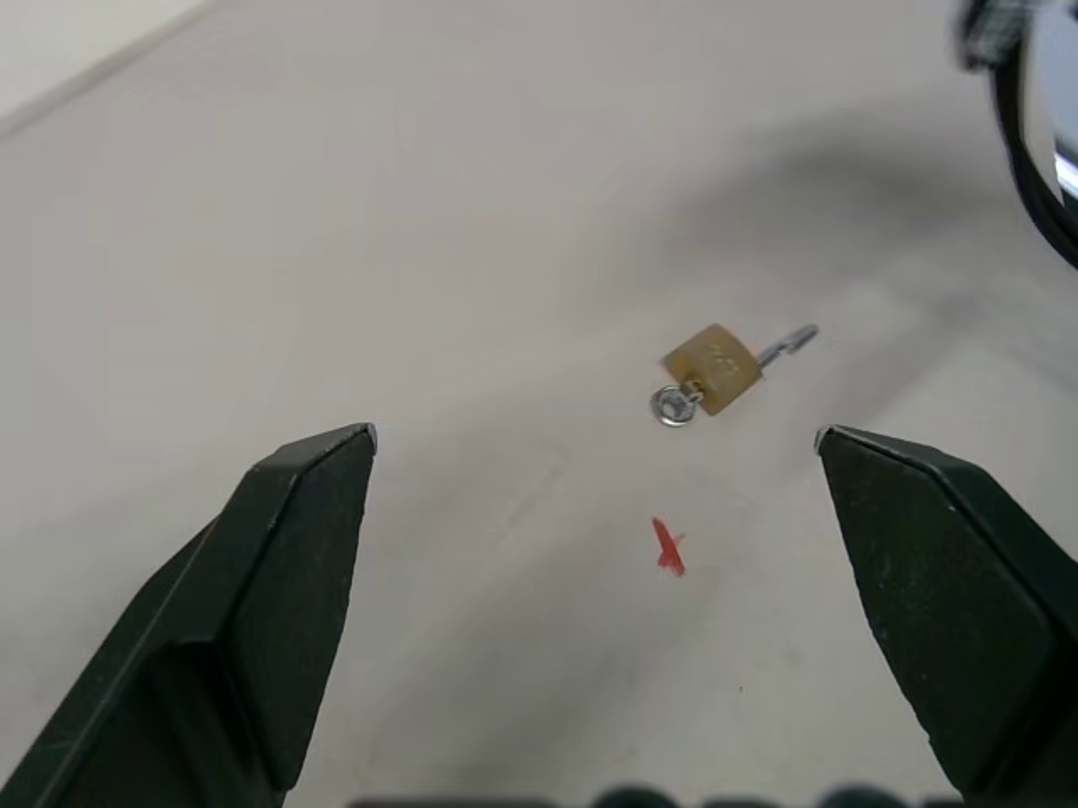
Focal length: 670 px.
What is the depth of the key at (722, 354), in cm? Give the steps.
Actual span ≈ 2.3 cm
Opposite edges: (704, 329), (747, 387)
Span in the image = √((747 − 704)² + (387 − 329)²) = 72 px
Distance = focal length × actual span ÷ span in the image = 670 × 2.3 ÷ 72 = 21.4 cm
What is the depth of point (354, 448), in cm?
9.4
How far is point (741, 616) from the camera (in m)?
0.163
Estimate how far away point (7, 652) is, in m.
0.117
